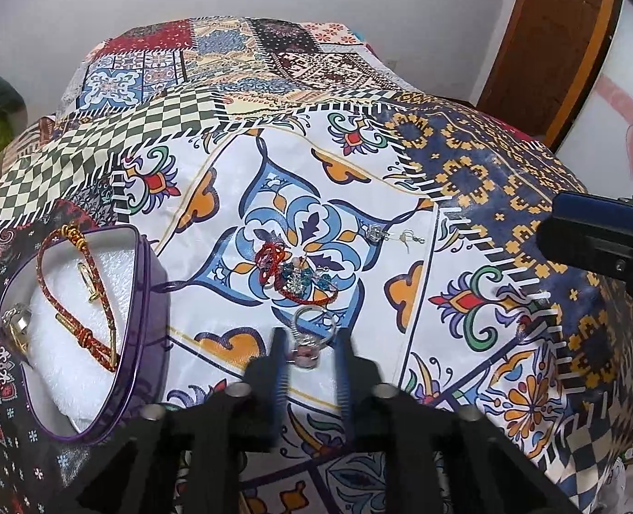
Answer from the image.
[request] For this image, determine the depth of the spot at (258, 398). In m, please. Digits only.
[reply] 0.075
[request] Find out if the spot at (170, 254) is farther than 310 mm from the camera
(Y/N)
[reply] N.
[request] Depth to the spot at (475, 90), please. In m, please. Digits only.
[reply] 1.685
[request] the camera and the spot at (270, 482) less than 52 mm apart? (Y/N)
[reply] N.
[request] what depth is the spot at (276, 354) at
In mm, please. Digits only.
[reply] 100
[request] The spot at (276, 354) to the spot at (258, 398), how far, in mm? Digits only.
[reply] 26
